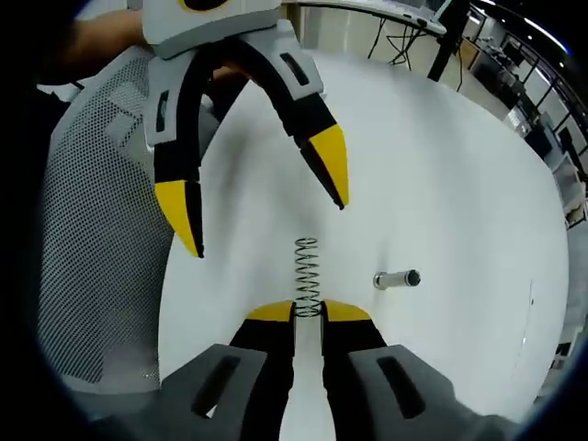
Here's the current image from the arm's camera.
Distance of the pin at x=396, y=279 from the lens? around 12.3 centimetres
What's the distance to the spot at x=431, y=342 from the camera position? around 13.7 centimetres
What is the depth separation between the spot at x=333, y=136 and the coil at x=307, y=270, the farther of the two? around 6.5 centimetres
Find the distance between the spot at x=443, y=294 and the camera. around 15.4 centimetres
